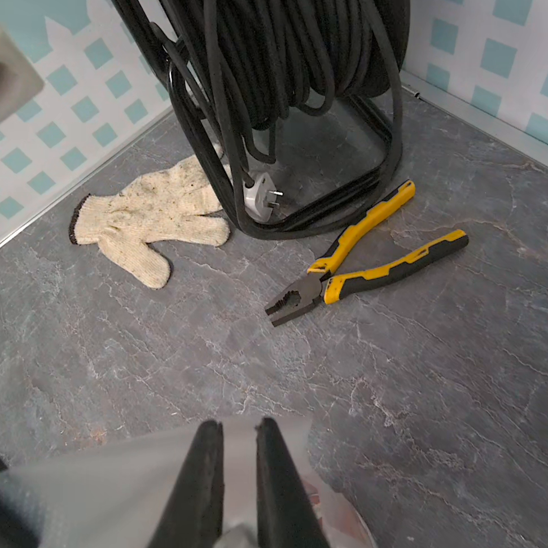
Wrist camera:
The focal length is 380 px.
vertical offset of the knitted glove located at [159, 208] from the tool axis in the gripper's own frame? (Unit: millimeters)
Down: 85 millimeters.
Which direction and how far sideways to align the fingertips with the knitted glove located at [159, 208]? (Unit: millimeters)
Left: 97 millimeters.
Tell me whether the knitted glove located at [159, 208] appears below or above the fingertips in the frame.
Above.
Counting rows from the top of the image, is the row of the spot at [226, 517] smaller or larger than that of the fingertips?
Larger.
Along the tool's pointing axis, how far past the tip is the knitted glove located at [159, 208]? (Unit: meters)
Around 0.349 meters.
